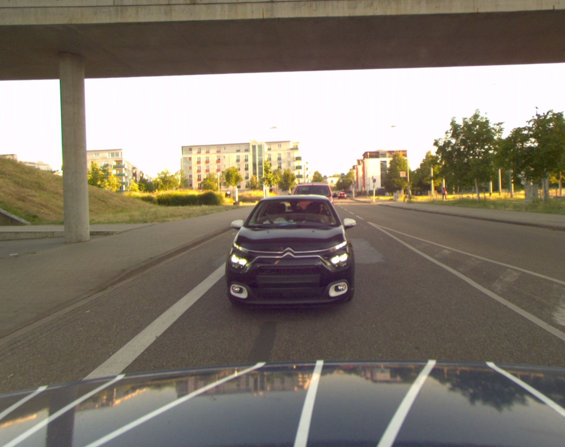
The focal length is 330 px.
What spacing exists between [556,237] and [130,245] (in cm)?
1339

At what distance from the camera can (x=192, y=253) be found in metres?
9.39

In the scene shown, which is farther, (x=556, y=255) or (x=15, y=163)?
(x=15, y=163)

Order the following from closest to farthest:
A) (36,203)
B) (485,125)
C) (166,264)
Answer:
(166,264), (36,203), (485,125)

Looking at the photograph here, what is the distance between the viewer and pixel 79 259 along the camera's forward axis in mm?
8620

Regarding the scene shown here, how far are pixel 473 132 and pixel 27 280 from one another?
29.9m

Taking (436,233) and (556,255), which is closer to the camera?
(556,255)

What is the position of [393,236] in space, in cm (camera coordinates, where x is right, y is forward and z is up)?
(391, 1112, -44)

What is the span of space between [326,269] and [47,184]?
25.9m

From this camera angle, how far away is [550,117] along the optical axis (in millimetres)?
17419

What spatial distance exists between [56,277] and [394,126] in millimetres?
34185

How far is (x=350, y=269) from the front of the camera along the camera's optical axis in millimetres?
4041

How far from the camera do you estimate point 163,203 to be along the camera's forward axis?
37.9 metres

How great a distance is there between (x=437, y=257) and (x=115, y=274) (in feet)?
22.7

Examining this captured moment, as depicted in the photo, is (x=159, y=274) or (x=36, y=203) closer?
(x=159, y=274)

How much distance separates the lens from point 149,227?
1504cm

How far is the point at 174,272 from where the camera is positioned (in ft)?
24.0

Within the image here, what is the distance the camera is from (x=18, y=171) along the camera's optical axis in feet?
78.9

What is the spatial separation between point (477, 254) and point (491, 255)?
0.32m

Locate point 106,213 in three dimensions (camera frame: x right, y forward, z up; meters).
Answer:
(-11.08, 22.96, 0.73)

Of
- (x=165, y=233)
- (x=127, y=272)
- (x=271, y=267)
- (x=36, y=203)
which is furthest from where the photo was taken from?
(x=36, y=203)

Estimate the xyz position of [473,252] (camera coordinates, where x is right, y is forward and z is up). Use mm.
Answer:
(5015, 8156, -746)

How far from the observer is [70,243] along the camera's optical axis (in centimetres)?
1045
